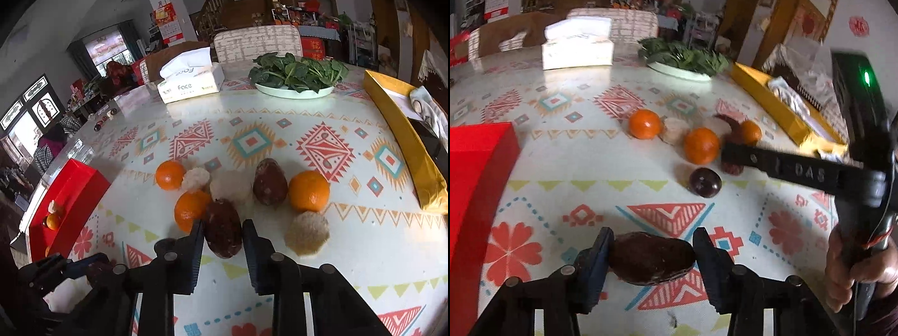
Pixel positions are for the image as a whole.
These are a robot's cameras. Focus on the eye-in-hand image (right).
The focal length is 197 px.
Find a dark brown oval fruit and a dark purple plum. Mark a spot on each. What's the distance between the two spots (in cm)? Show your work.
Dark brown oval fruit: at (651, 261), depth ≈ 9.4 cm
Dark purple plum: at (704, 183), depth ≈ 15.4 cm
Gap in the image plane ≈ 5.7 cm
Depth gap = 15.4 - 9.4 = 6.0 cm
Total distance = √(gap in the image plane² + depth gap²) = √(5.7² + 6.0²) = 8.3 cm
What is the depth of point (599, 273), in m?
0.08
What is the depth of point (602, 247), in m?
0.09
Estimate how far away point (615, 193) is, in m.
0.15
